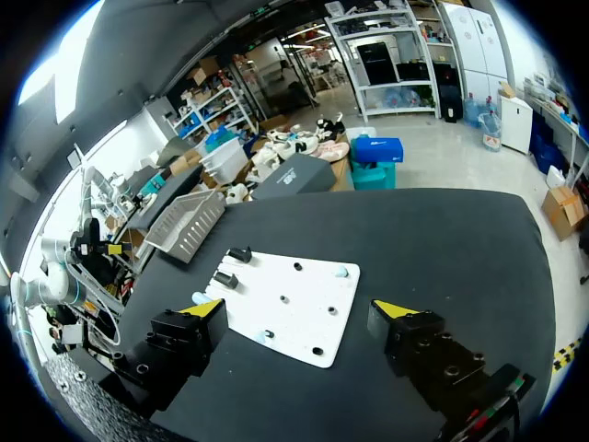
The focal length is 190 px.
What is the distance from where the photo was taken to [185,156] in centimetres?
207.3

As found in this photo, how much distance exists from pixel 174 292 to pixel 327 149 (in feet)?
3.14

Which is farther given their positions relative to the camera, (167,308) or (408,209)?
(167,308)

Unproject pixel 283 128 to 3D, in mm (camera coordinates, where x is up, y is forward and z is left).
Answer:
(1500, 2550, 214)

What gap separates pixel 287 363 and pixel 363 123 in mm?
3078

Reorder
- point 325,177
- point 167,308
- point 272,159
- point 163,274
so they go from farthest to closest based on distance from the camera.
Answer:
point 272,159
point 325,177
point 163,274
point 167,308

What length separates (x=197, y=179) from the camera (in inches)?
54.82

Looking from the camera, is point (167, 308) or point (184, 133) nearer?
point (167, 308)

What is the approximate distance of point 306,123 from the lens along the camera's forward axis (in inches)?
131.12

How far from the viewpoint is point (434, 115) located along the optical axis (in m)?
2.01

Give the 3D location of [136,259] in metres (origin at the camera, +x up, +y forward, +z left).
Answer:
(-0.459, 2.341, 2.648)

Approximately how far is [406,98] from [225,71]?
300.1cm

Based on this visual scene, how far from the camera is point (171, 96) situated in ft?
10.77

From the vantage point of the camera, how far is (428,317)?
66 millimetres

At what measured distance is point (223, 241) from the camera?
0.48 metres

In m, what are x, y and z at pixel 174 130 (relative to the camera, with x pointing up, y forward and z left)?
(2.593, 3.745, 3.188)

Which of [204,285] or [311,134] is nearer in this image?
[204,285]

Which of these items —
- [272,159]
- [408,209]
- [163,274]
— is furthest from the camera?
[272,159]

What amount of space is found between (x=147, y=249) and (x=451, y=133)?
4.76 m

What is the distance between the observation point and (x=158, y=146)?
3580 mm

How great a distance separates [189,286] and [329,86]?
6.10 m

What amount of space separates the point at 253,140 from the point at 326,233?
319.7cm

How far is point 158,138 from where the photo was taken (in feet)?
11.59
